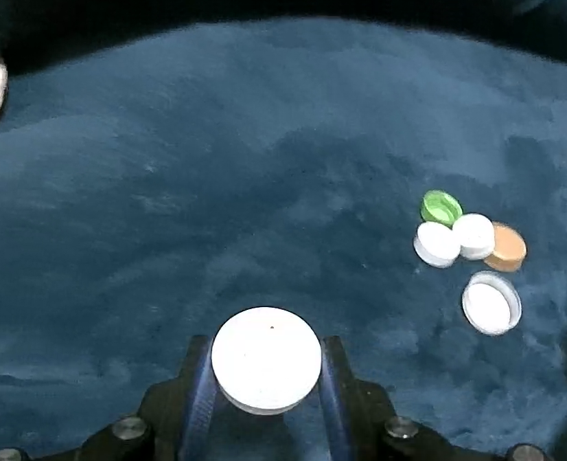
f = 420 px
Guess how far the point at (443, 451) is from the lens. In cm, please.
Estimated at 7.0 centimetres.
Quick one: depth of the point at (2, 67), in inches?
Its depth is about 14.3 inches.
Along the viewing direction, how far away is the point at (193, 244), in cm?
The point at (193, 244) sits about 25.5 centimetres away.
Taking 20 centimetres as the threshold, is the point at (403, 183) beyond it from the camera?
yes
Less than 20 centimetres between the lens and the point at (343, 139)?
no
